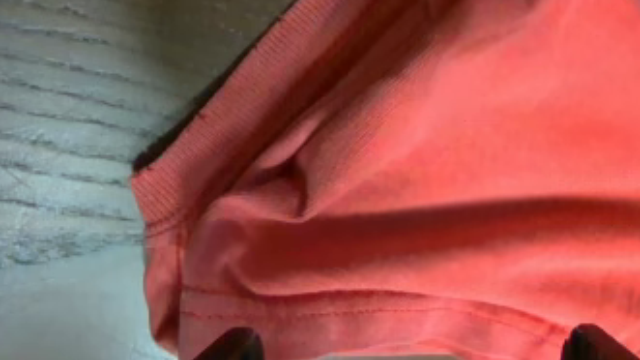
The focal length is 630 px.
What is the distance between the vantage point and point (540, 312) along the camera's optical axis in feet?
0.71

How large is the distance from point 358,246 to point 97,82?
0.09 m

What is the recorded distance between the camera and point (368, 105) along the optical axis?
0.565 feet

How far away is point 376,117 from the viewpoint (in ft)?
0.56

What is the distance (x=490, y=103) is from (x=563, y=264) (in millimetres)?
67

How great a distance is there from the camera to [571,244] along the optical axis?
206 mm

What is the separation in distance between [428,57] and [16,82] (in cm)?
10.4

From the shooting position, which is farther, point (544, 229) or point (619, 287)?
point (619, 287)

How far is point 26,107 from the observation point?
0.555ft

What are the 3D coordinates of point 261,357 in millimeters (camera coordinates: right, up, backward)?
(-8, -27, -100)

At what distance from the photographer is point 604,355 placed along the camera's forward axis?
0.08 m

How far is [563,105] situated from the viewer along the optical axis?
0.19 m

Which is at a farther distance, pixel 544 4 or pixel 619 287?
pixel 619 287

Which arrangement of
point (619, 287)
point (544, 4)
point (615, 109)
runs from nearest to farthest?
point (544, 4) → point (615, 109) → point (619, 287)

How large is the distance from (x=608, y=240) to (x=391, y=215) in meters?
0.08

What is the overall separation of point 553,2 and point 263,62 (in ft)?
0.27

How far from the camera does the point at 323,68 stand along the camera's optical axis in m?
0.18

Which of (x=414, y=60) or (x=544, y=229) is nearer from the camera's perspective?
(x=414, y=60)

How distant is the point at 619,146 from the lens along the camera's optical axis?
7.98 inches

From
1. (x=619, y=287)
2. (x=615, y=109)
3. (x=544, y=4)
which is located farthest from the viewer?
(x=619, y=287)

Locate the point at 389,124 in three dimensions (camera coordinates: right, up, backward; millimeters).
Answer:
(20, 15, -173)

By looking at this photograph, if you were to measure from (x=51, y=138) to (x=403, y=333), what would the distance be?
11.8 cm

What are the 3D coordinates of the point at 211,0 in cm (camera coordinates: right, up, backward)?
(-2.8, 4.7, -16.9)
